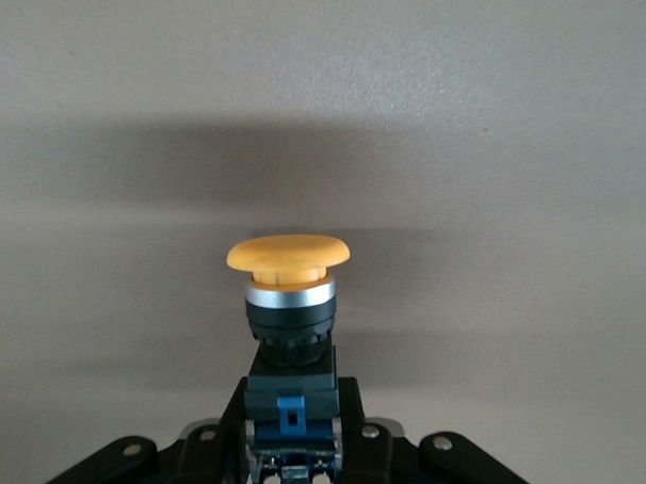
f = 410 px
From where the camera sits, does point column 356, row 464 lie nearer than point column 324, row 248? yes
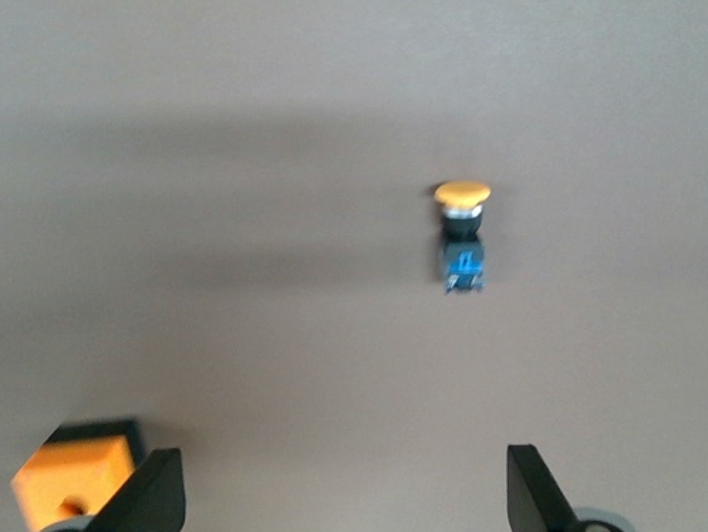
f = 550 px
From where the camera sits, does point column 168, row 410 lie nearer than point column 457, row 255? no
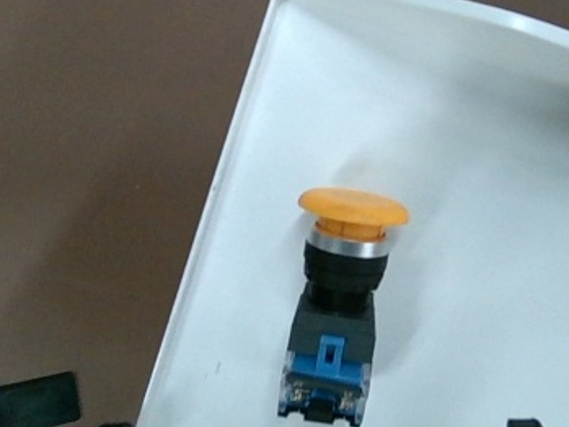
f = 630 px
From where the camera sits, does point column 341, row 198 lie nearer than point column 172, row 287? yes
